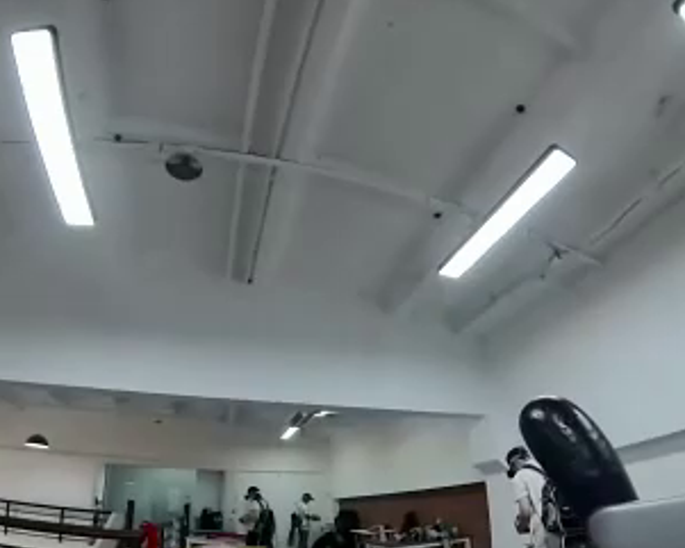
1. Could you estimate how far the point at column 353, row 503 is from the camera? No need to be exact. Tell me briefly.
Measured from the camera, the point at column 353, row 503 is 551 centimetres away.
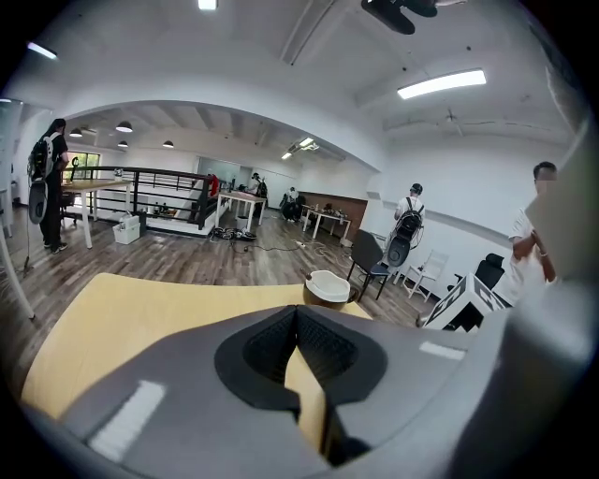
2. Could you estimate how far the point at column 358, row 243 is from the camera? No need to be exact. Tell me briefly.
Measured from the camera, the point at column 358, row 243 is 161 centimetres away.
